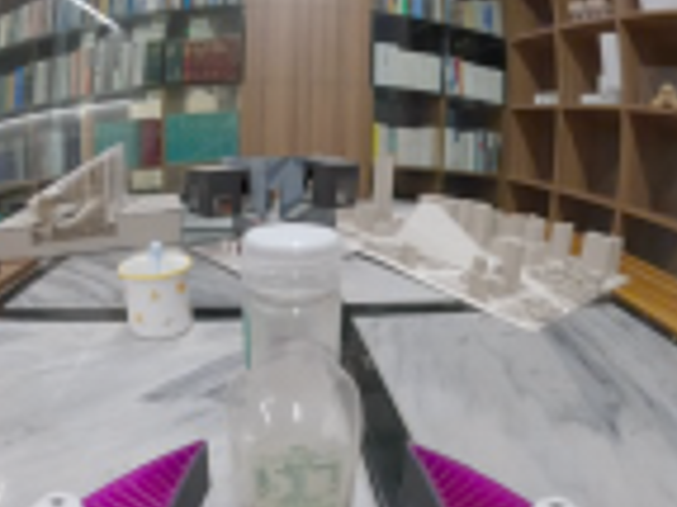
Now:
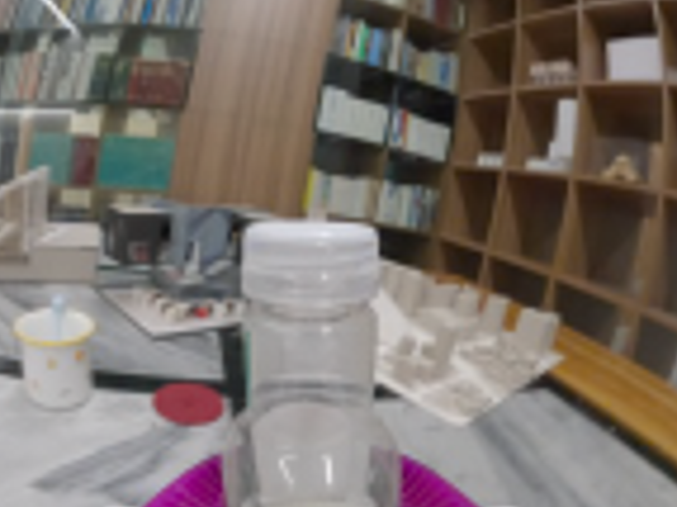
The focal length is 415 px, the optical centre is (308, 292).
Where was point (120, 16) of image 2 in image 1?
[161, 4]
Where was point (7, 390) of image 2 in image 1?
[109, 332]
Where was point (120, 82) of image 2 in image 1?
[175, 65]
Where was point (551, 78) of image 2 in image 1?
[589, 13]
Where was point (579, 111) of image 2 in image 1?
[621, 43]
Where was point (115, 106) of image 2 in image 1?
[173, 88]
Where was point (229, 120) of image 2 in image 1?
[287, 86]
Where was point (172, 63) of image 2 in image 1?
[222, 40]
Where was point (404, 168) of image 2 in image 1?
[465, 114]
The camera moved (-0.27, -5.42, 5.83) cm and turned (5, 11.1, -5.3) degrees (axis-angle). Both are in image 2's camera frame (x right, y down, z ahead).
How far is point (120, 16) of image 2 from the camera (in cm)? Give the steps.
Match in image 1: (161, 4)
Lens distortion: too large to triangulate
Estimated depth ≈ 177.8 cm
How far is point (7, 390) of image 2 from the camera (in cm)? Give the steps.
Match in image 1: (109, 332)
Lens distortion: too large to triangulate
Estimated depth ≈ 39.7 cm
